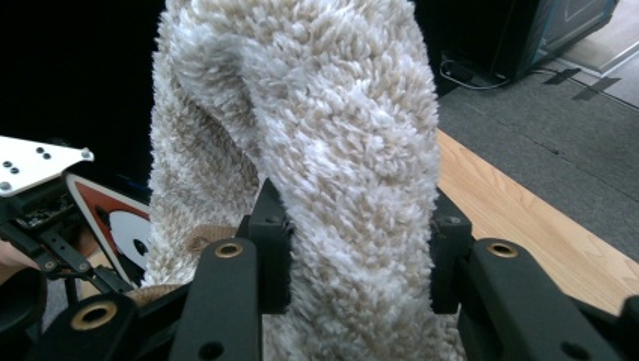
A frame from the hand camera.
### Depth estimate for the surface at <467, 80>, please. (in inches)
Its depth is about 59.7 inches.

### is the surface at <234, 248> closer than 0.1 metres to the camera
Yes

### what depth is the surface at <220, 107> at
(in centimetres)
Maybe 9.2 centimetres.

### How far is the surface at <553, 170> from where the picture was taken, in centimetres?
Maybe 115.9 centimetres.

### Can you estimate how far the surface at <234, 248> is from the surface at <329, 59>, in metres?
That's roughly 0.048 metres.

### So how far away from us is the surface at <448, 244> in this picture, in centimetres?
It's 7.8 centimetres away.

